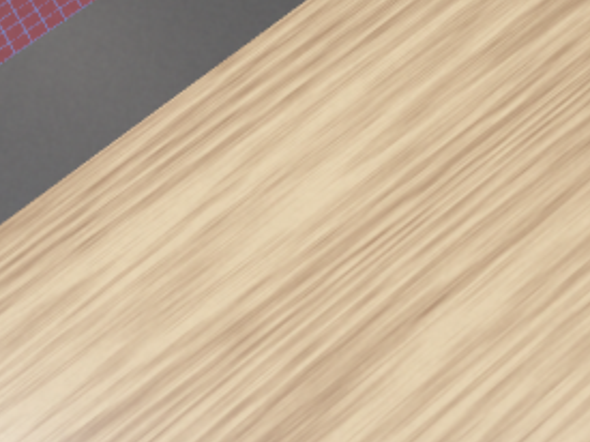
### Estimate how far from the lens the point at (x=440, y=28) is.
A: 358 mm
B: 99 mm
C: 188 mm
A

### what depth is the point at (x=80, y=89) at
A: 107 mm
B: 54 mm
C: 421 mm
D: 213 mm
C

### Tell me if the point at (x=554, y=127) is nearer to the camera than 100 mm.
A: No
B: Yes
A

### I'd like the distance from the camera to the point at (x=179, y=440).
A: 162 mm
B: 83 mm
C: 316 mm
C

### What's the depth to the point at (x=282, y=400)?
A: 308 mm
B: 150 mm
A

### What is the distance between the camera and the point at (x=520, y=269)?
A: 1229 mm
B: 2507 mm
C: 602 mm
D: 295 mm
D

